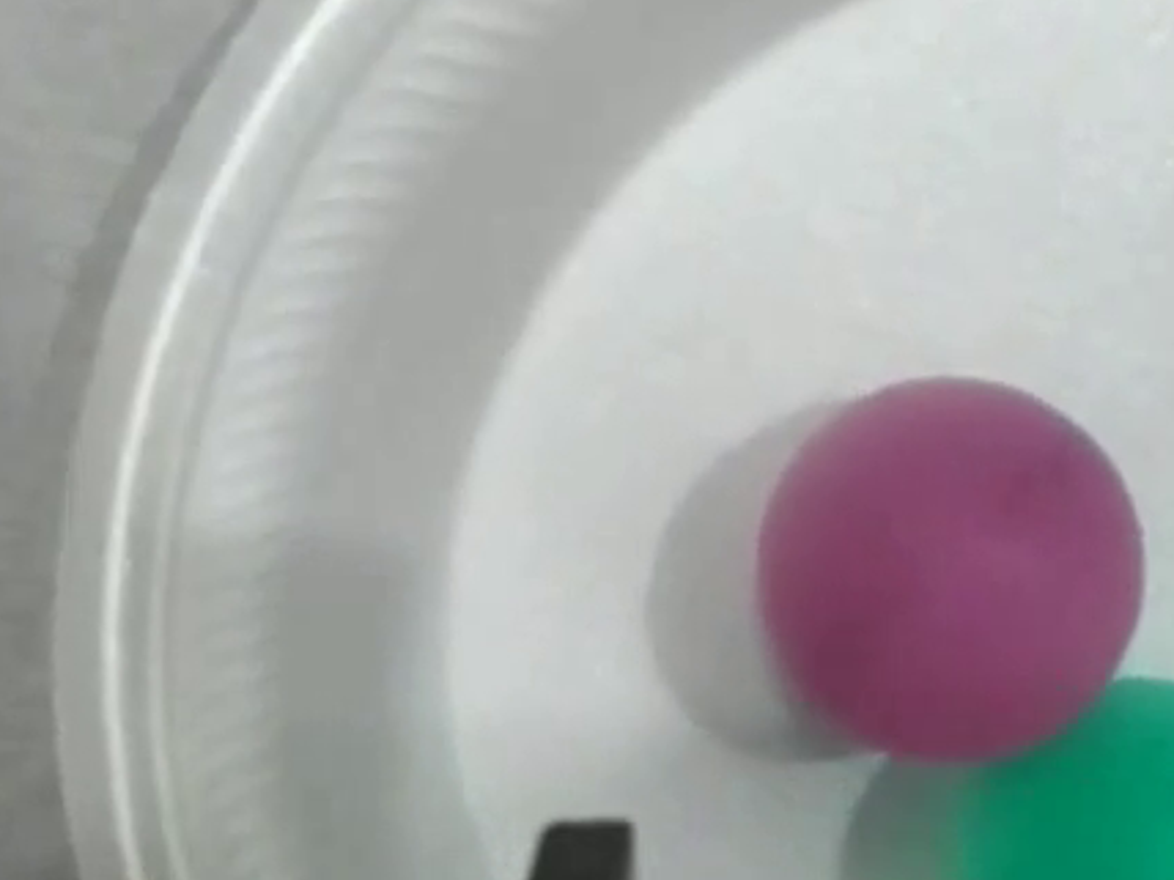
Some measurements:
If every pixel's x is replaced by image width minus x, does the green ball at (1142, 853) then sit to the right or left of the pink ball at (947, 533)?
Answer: left
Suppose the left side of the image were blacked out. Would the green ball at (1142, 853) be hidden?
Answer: no
